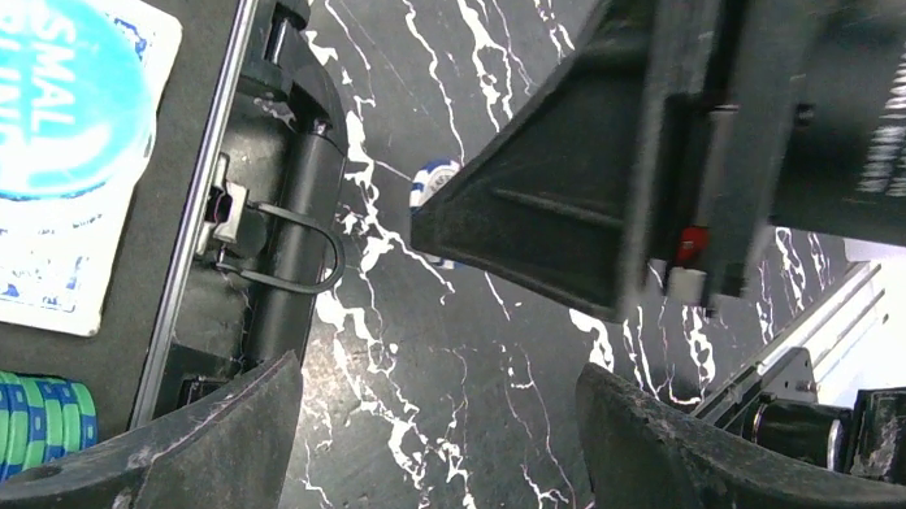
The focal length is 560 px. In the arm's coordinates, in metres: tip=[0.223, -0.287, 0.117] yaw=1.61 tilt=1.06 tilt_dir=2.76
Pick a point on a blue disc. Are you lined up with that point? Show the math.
Blue disc: pixel (25, 90)
Where the gripper would land if lowered straight down: (291, 357)
Error right in the image ≈ -0.091 m
Error up in the image ≈ 0.064 m
Image right, in the arm's axes = (cos(yaw), sin(yaw)) = (cos(1.61), sin(1.61)) = (-0.039, 0.999)
Image up, in the arm's axes = (-sin(yaw), cos(yaw)) = (-0.999, -0.039)
Move = error right × image right + error up × image up = -0.091 × (-0.039, 0.999) + 0.064 × (-0.999, -0.039) = (-0.060, -0.093) m
New position = tip + move = (0.223, -0.287) + (-0.060, -0.093) = (0.163, -0.380) m
Distance to move = √((-0.060)² + (-0.093)²) = 0.111 m
Lined up (within 0.02 m)? 0.111 ≥ 0.02, so no
